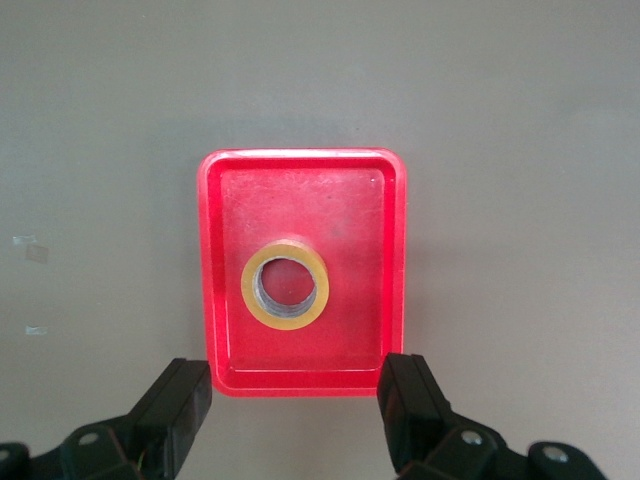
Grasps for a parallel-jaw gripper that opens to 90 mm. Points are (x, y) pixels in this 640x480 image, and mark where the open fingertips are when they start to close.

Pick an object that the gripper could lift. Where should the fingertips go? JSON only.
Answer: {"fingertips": [[240, 263], [270, 275]]}

